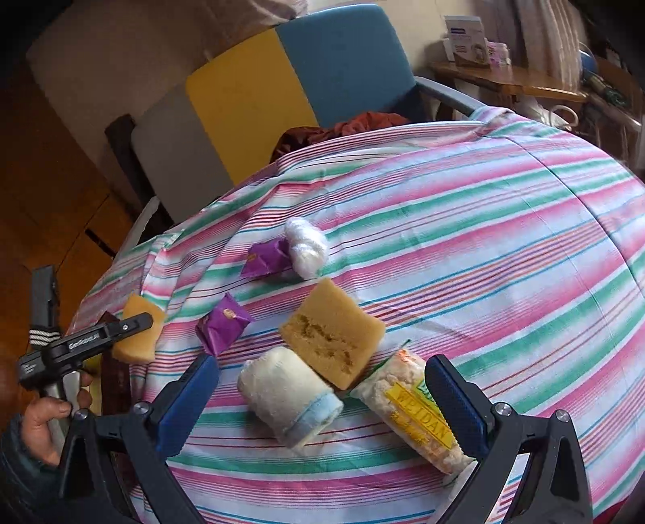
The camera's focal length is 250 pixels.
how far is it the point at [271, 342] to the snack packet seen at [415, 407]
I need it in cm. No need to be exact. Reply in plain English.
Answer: Around 14 centimetres, point to point.
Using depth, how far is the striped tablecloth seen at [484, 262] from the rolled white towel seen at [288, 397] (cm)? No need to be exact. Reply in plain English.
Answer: ~20 centimetres
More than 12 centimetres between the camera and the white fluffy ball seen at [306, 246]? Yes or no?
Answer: Yes
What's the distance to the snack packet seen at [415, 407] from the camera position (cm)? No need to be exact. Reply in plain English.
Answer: Somewhere near 13 centimetres.
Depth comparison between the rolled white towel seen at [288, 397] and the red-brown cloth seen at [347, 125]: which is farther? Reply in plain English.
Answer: It's the red-brown cloth.
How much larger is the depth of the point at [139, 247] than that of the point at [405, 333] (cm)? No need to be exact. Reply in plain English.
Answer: The gap is 29 centimetres.
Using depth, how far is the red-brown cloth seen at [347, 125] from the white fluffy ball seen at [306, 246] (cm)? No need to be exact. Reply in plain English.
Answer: roughly 39 centimetres
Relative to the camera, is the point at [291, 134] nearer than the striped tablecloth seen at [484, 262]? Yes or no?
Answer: No
